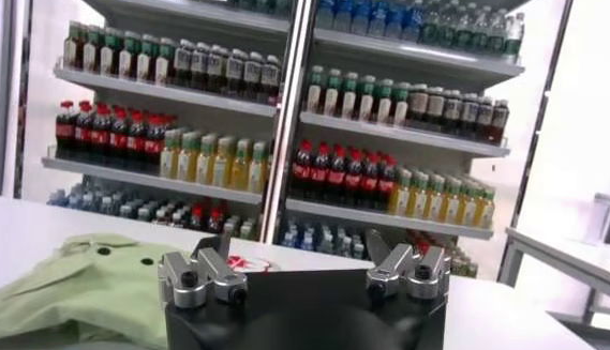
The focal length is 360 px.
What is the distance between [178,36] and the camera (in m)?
1.683

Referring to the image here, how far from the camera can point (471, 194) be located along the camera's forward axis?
1469 mm

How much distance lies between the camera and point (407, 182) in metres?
1.460

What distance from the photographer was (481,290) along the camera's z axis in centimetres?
58.7

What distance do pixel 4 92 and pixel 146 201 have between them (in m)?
1.173

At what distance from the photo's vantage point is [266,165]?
4.850 ft

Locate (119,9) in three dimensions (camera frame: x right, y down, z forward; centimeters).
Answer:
(-80.4, -71.9, 155.7)

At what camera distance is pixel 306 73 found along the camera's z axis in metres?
1.364

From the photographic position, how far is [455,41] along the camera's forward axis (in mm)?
1488

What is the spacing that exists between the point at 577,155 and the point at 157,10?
235.3 cm

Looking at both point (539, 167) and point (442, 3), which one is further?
point (539, 167)

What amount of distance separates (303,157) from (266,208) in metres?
0.261

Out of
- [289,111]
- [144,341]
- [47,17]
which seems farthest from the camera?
[47,17]

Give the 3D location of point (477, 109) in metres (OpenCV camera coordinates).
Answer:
(0.713, -0.269, 1.465)

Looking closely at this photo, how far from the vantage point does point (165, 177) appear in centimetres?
145.0

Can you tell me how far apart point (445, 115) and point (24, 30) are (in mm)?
1613

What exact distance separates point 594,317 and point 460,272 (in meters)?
1.349

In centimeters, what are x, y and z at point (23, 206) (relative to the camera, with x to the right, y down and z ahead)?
(-48.3, 5.3, 60.5)

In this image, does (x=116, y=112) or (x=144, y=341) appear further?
(x=116, y=112)

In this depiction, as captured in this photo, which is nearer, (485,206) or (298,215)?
(485,206)

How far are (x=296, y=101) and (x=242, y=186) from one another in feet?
1.363

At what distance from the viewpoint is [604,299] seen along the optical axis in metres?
2.083

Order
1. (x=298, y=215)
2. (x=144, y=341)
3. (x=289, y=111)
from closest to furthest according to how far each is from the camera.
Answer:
(x=144, y=341) < (x=289, y=111) < (x=298, y=215)
